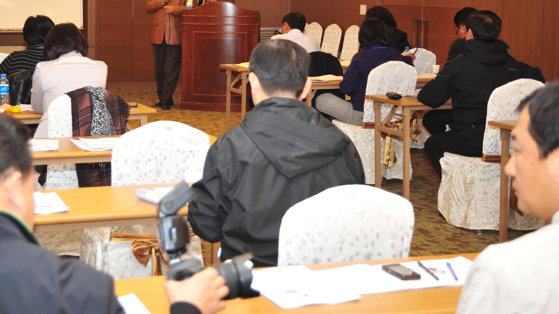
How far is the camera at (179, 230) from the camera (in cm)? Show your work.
Opposite edges: (163, 195), (257, 296)
Real span: about 28.9 cm
Span in the image = sqrt((257 - 163)^2 + (296 - 195)^2) = 138 px
Focal length: about 1050 px
Distance = focal length * real span / span in the image = 1050 * 28.9 / 138 = 219.9 cm
